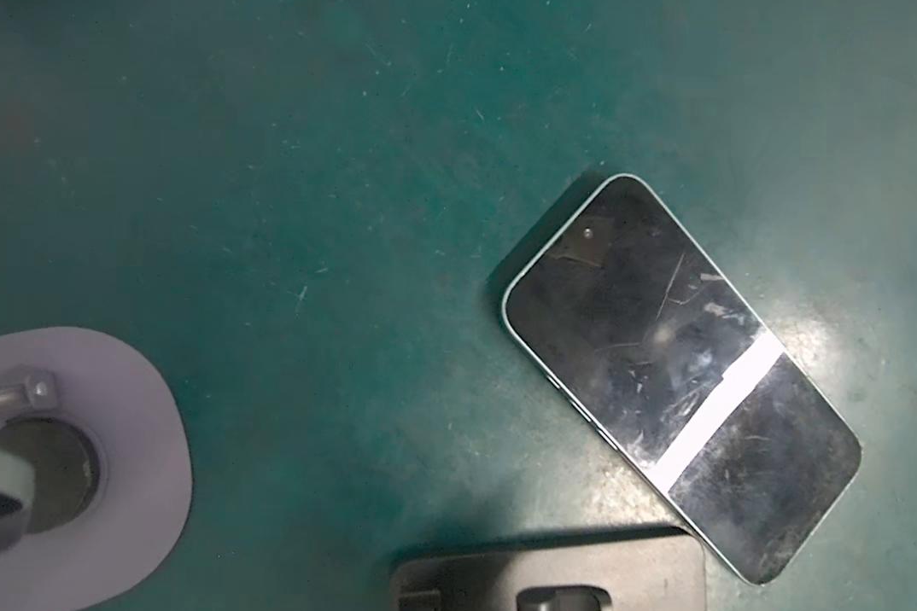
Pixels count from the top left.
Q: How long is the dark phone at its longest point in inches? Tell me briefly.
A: Estimated 6.1 inches.
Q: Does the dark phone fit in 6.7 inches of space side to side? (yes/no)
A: Yes
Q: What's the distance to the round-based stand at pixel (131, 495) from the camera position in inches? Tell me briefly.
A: 7.3 inches from the camera.
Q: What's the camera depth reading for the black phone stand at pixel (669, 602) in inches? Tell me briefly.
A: It's about 8.4 inches away.
